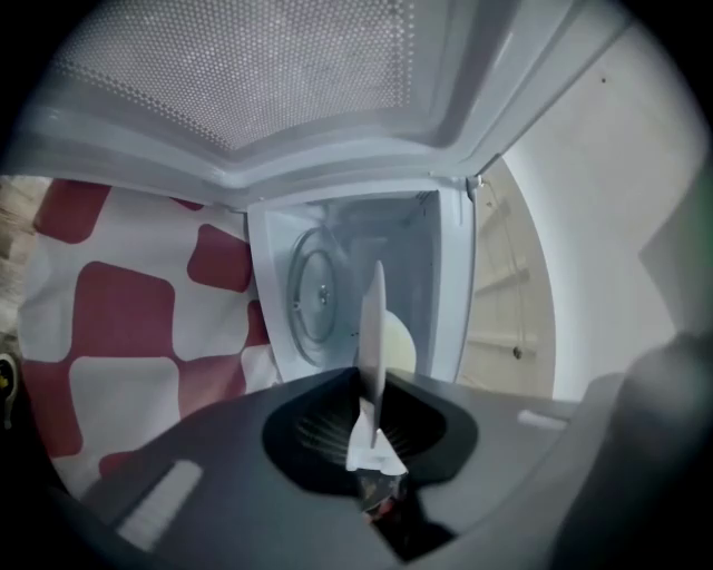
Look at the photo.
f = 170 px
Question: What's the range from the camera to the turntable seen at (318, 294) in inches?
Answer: About 11.7 in.

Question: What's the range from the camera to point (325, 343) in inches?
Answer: About 12.6 in.

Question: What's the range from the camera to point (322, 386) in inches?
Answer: About 2.8 in.

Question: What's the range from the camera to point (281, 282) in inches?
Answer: About 7.6 in.

